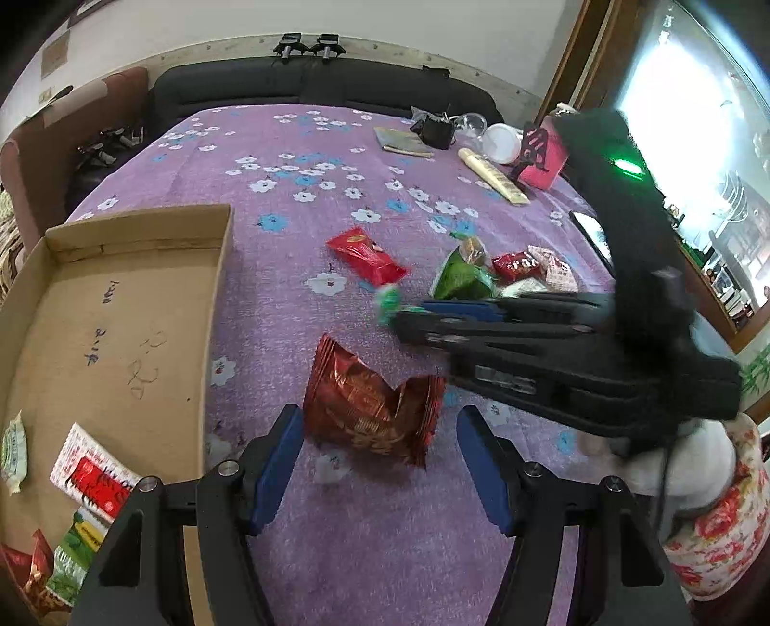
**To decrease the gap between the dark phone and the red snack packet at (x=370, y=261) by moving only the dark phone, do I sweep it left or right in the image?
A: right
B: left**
B

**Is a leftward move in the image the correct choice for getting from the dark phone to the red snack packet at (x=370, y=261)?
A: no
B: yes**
B

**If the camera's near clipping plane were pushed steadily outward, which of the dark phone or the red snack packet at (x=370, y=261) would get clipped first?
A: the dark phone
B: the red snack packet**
B

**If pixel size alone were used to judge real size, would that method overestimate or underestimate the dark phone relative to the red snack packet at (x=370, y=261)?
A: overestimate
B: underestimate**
B

